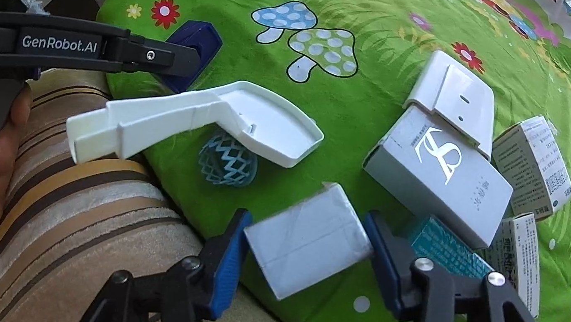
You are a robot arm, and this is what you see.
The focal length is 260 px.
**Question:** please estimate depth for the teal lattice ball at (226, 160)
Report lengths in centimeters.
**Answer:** ~12.2 cm

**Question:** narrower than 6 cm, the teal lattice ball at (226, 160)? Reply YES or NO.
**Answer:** YES

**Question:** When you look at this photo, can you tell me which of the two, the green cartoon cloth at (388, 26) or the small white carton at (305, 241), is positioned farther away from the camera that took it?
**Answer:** The green cartoon cloth

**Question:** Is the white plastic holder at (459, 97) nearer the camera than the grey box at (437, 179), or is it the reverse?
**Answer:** The grey box

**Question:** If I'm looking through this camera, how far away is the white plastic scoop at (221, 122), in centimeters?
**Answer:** ~10.1 cm

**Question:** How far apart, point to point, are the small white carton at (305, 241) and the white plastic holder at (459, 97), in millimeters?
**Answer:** ~121 mm

